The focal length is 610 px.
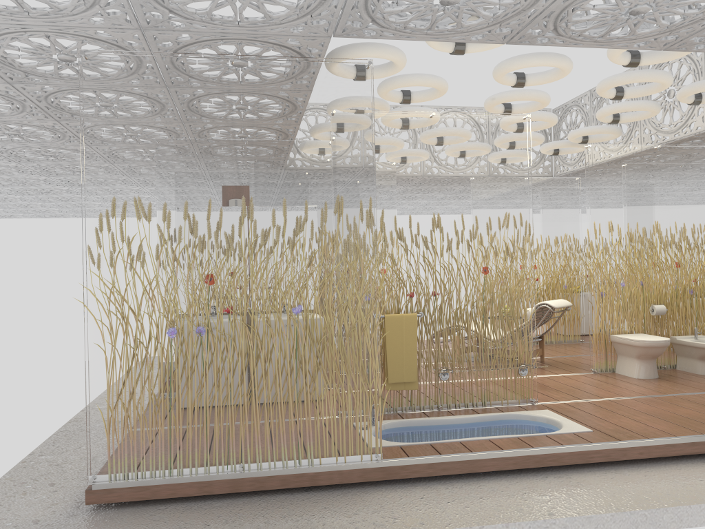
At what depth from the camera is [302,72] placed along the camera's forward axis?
388 centimetres

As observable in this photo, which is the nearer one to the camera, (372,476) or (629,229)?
(372,476)

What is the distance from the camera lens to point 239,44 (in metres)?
4.16

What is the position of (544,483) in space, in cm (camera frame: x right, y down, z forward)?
(125, 142, 395)

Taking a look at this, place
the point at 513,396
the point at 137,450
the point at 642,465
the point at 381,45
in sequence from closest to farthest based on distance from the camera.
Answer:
1. the point at 137,450
2. the point at 642,465
3. the point at 381,45
4. the point at 513,396

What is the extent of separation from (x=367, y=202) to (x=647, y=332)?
15.3ft

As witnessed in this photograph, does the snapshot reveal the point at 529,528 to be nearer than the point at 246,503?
Yes

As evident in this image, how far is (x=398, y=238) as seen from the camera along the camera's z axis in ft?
17.2

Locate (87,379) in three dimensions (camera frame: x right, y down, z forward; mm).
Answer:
(-1580, 684, 3645)

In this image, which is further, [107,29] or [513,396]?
[513,396]

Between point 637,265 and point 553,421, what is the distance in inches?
116

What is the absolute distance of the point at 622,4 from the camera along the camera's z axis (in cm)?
364

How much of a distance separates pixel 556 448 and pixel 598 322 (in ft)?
10.3

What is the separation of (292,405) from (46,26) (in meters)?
2.80

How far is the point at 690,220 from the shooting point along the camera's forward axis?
7133 millimetres

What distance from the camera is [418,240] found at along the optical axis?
17.3ft

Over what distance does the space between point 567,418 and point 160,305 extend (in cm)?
332

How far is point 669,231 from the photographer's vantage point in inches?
279

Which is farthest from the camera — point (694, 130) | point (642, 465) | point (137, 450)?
point (694, 130)

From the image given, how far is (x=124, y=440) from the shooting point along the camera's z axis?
145 inches

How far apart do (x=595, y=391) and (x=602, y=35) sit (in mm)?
3407

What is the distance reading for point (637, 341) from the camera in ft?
21.2

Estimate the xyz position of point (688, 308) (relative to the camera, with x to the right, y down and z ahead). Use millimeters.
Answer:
(3914, 510, 7120)
